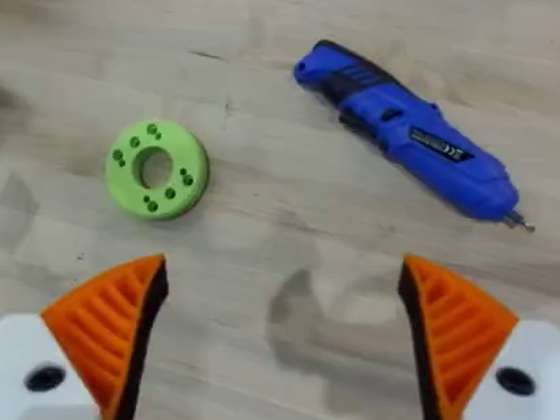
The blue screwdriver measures 50 mm across.
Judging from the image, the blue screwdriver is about 197 mm long.
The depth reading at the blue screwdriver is 381 mm.
